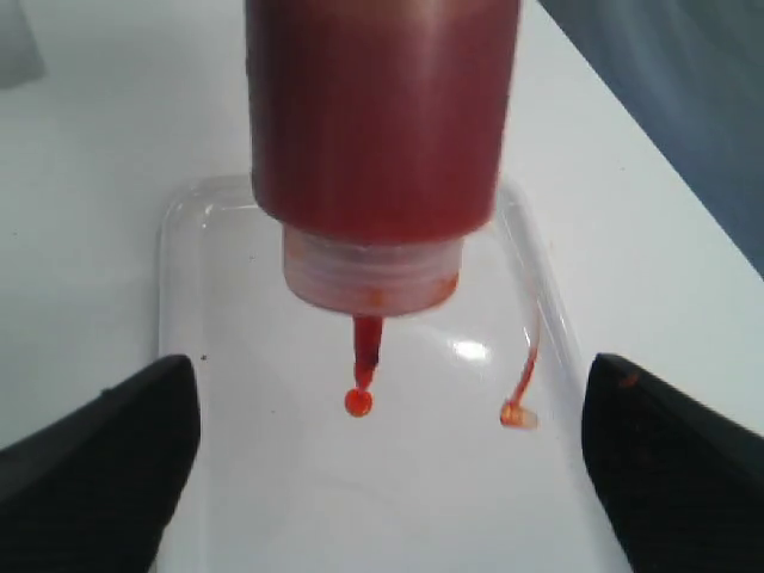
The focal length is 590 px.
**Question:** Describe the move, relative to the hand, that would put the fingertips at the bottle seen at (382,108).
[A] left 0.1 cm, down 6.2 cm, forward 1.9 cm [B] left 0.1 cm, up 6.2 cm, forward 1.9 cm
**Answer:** B

